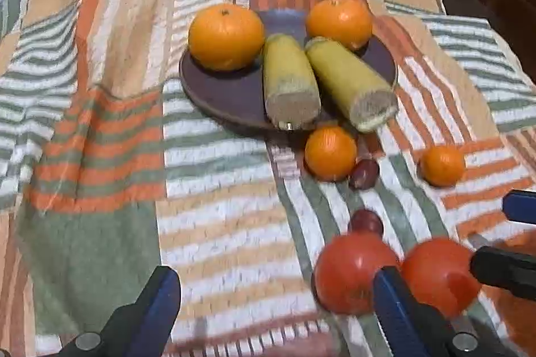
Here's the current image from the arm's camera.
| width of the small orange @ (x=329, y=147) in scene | 35 millimetres |
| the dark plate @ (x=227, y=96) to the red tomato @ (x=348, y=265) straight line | 172 millimetres |
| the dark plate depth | 276 millimetres |
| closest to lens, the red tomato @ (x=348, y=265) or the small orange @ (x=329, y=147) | The red tomato |
